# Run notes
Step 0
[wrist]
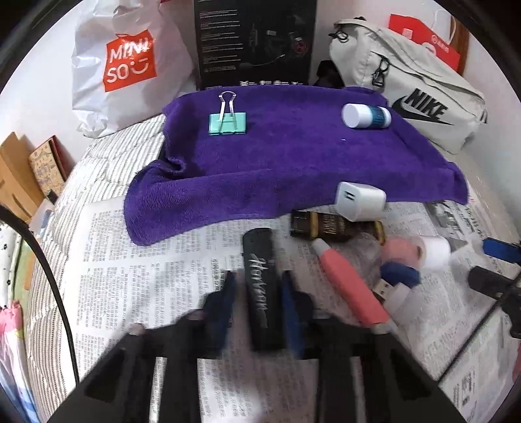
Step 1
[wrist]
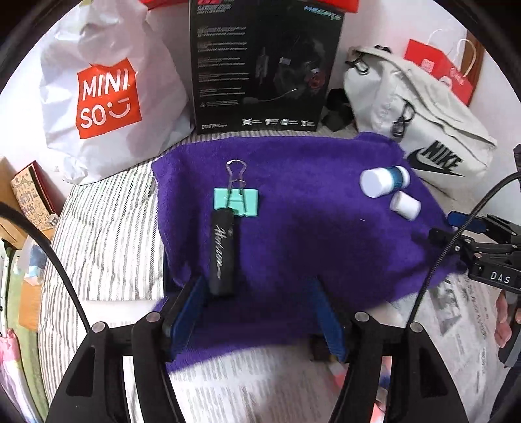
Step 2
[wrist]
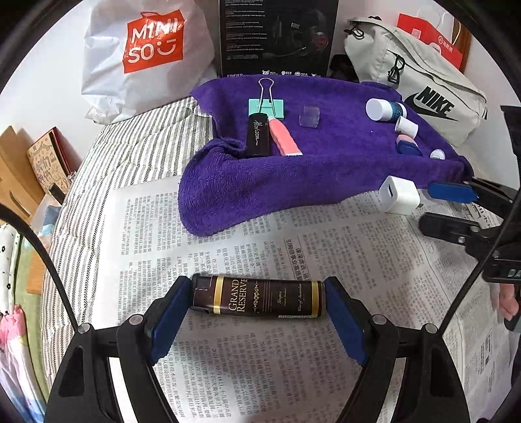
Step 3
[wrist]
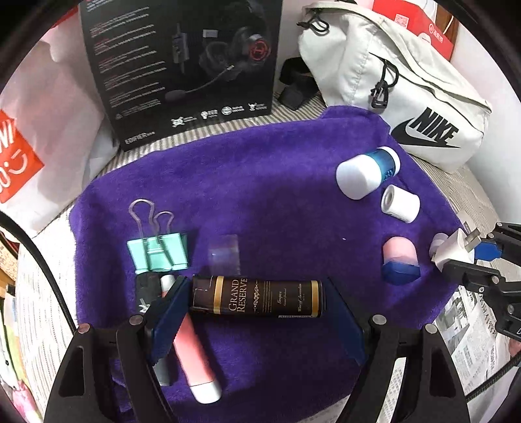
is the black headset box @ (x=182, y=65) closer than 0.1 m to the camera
no

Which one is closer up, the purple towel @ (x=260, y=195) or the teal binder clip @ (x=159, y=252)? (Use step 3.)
the teal binder clip

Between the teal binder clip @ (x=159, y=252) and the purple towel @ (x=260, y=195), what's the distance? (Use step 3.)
roughly 0.094 m

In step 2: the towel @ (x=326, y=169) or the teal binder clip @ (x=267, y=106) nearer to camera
the towel

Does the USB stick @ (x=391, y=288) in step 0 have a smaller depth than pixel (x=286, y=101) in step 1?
yes

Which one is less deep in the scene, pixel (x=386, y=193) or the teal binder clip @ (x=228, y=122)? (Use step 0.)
pixel (x=386, y=193)

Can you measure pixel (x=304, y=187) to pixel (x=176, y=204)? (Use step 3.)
roughly 0.114 m

